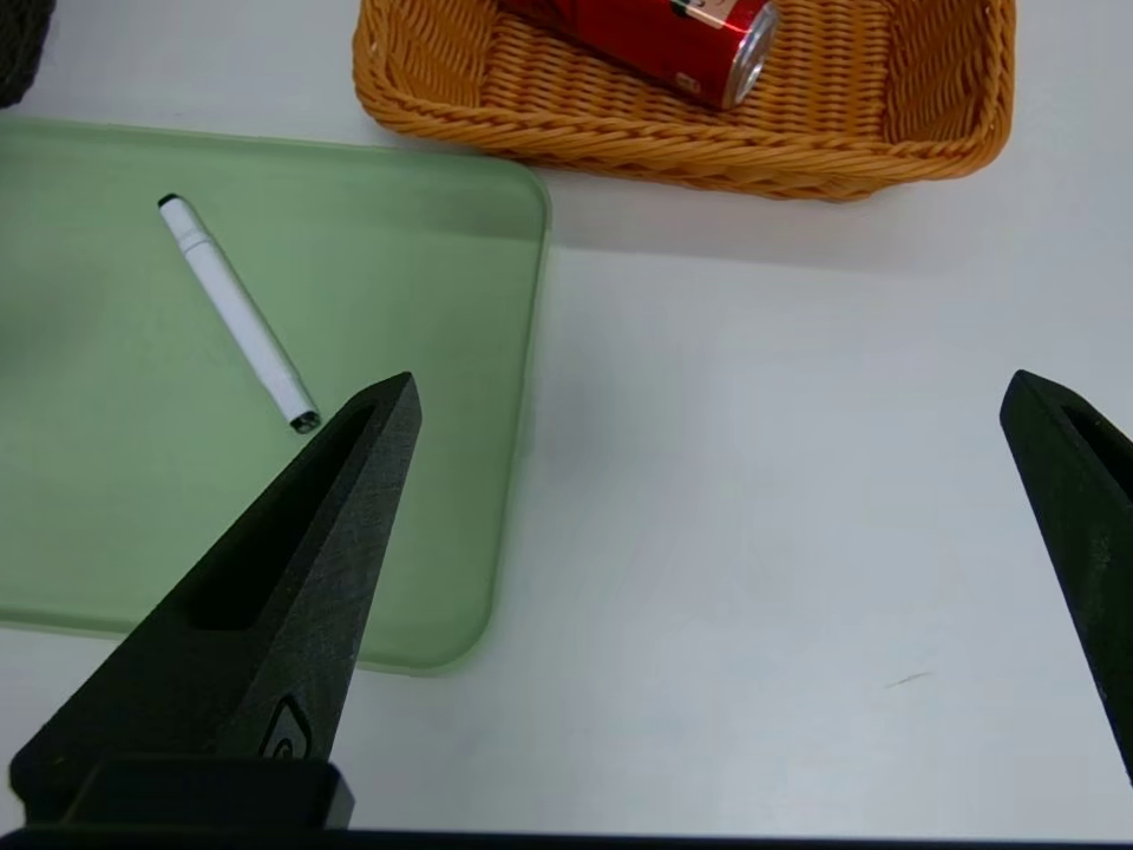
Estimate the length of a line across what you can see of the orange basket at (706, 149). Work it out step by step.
Actual size ≈ 28.9 cm
Opposite edges: (360, 99), (1012, 99)
Size in the image = 1012 − 360 = 652 px
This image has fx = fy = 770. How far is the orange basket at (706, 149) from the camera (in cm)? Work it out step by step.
Depth = focal length × actual size / size in the image = 770 × 28.9 / 652 = 34.1 cm
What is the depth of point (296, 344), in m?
0.401
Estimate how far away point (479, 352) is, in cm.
40.0
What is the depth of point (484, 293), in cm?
40.7
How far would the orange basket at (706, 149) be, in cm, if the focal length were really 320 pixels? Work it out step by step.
Depth = focal length × actual size / size in the image = 320 × 28.9 / 652 = 14.2 cm
